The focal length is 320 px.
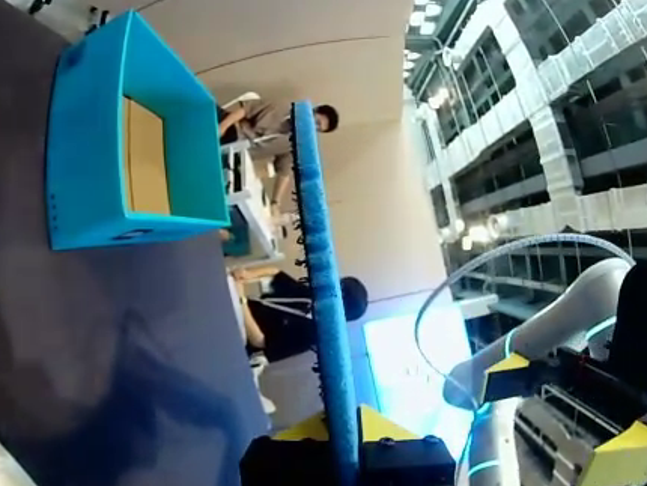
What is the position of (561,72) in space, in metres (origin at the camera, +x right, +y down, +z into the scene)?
(3.061, -2.445, 2.918)

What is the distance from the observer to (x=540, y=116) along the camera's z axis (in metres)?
3.662

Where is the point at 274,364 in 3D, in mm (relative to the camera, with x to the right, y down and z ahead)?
(-337, 801, 1993)

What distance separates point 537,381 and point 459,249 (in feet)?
23.396

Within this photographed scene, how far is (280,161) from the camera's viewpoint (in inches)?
86.38

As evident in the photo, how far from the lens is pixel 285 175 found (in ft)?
7.246

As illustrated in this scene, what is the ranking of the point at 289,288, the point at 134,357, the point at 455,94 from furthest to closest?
the point at 455,94
the point at 289,288
the point at 134,357

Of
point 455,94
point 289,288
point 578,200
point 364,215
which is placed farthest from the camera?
point 455,94

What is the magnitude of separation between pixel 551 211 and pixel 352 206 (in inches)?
141.28

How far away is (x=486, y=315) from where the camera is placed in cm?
624.5

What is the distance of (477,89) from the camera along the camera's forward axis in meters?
5.091

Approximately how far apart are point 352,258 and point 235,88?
1.591m

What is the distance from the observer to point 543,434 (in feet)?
13.611

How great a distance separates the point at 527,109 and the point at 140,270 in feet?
17.079

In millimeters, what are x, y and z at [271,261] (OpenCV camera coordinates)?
(-355, 119, 2157)

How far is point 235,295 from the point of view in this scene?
4.801ft

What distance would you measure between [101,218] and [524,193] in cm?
581.0

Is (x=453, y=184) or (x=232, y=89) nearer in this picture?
(x=232, y=89)

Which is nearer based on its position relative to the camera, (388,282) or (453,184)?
(388,282)

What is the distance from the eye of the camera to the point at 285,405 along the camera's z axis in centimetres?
193.6

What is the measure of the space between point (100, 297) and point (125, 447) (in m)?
0.218

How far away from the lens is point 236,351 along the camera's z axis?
0.886m
